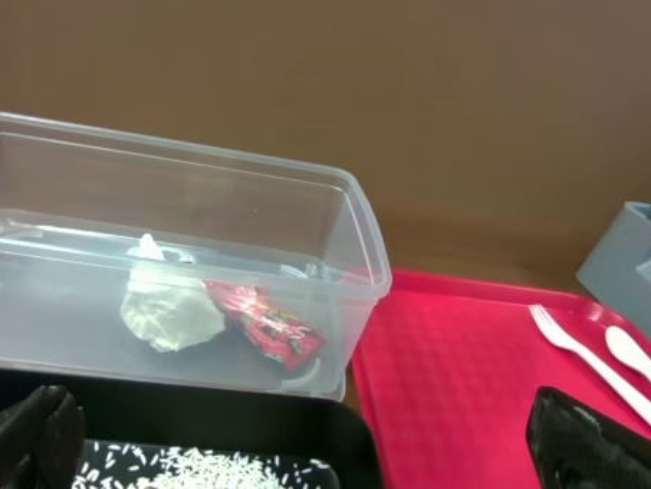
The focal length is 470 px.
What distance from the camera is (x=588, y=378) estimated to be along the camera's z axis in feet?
1.316

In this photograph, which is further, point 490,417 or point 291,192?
point 291,192

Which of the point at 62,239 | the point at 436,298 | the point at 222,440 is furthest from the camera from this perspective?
the point at 436,298

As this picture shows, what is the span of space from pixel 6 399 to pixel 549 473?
26.0cm

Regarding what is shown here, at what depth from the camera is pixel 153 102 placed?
55.1 cm

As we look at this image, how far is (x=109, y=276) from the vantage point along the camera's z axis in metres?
0.242

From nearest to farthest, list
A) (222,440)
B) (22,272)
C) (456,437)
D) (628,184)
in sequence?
(22,272) < (222,440) < (456,437) < (628,184)

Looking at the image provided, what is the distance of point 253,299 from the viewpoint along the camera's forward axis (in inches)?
10.23

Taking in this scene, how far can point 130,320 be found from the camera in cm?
26.4

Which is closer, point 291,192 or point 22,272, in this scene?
point 22,272

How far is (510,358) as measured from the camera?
1.324 feet

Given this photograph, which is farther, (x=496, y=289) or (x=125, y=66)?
(x=125, y=66)

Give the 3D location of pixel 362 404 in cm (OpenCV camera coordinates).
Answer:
(2.5, 11.0, 32.0)

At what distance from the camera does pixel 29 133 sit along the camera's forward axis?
0.368 m

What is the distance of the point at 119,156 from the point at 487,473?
36.3cm

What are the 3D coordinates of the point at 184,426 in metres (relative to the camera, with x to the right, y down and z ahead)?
(-0.080, 0.102, 0.259)

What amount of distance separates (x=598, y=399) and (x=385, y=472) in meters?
0.211

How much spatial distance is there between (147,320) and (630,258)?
495mm

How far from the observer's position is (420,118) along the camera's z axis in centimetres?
59.7

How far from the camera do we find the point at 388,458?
290 millimetres

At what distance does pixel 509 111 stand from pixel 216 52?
1.218 feet

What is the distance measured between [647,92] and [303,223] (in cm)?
50.1

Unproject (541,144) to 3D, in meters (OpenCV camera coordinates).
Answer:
(0.287, -0.134, 0.633)
